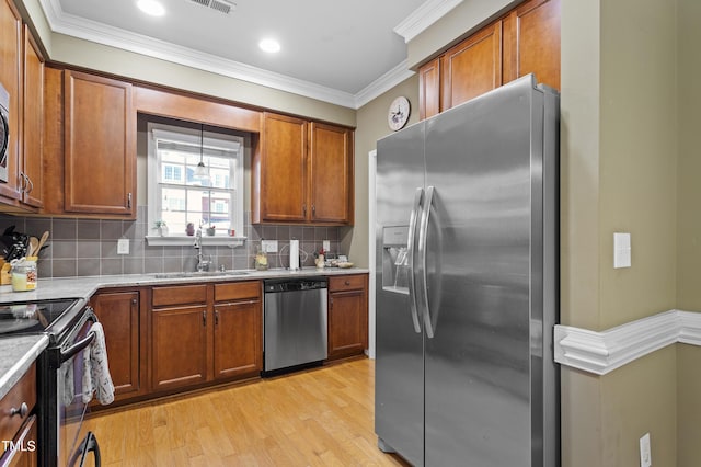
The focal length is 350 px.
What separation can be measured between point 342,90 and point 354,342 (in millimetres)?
2769

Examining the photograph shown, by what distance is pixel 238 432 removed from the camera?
91.2 inches

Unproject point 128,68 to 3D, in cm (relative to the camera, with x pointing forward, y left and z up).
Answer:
(287, 181, 134)

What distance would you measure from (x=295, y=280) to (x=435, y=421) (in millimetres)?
1938

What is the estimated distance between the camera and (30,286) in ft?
7.02

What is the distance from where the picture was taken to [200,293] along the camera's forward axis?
2.92 metres

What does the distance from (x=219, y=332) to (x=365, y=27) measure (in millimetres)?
2754

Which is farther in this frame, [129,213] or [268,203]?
[268,203]

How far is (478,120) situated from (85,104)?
2931 mm

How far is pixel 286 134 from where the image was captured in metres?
3.70

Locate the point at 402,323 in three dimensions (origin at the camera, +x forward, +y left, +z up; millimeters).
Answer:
(1936, -286, -496)

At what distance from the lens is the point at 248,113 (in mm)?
3496

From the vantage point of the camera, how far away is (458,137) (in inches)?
64.0

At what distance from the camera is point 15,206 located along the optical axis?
2125 mm

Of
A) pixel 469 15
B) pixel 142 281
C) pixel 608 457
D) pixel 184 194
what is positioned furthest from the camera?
pixel 184 194

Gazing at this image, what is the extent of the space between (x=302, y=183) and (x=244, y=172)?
635 millimetres

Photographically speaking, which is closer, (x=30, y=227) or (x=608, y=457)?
(x=608, y=457)

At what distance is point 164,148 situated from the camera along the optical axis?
3.38 m

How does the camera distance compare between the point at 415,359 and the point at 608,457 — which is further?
the point at 415,359

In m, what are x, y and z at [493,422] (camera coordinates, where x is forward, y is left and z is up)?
(1.46, -0.59, -0.78)

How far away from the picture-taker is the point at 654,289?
1.51 meters

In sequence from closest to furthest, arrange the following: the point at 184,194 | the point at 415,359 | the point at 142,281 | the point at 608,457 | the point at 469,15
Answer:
the point at 608,457 < the point at 415,359 < the point at 469,15 < the point at 142,281 < the point at 184,194

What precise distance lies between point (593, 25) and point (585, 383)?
4.30 ft
